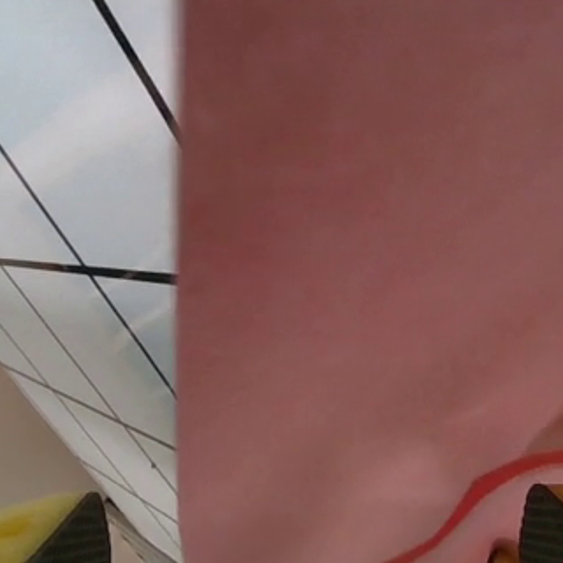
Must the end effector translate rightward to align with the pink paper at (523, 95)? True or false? true
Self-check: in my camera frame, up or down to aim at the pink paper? up
